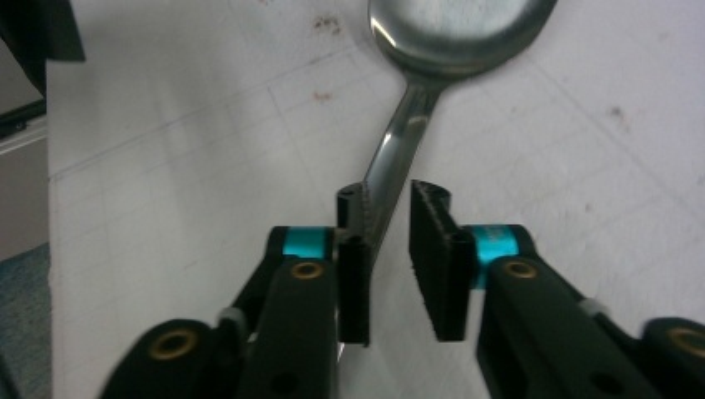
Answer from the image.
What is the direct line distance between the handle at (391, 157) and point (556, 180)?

Roughly 69 mm

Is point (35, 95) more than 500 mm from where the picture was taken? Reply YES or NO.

YES

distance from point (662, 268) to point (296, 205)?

Roughly 141 mm

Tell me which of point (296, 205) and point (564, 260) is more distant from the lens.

Point (296, 205)

